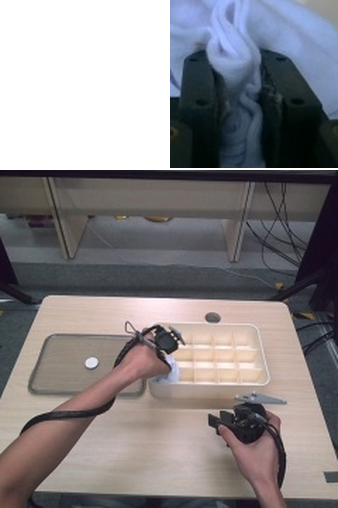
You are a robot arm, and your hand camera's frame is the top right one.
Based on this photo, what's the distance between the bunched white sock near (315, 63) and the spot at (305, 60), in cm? 0.3 cm
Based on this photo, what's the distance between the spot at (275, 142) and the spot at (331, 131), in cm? 1.4 cm
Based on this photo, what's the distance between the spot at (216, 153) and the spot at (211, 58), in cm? 2.5 cm
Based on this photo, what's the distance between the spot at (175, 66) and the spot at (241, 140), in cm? 2.9 cm
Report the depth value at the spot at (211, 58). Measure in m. 0.089 m
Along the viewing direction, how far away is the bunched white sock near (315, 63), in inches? 4.0 in
